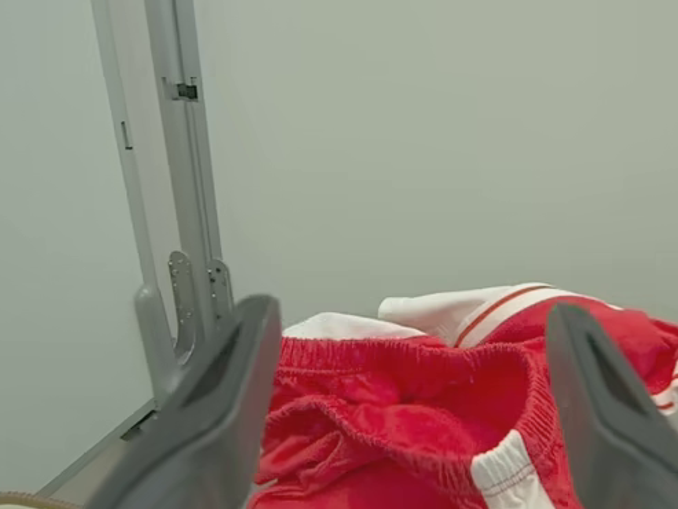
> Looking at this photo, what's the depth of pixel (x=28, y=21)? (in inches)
26.9 inches.
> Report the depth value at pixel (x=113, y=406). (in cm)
81.7 centimeters.
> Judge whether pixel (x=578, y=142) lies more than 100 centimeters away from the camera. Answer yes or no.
No.
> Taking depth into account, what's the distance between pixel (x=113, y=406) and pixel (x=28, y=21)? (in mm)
434 millimeters.
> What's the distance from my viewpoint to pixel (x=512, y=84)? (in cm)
62.5 centimeters.
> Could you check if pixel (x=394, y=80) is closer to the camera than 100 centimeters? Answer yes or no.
Yes.
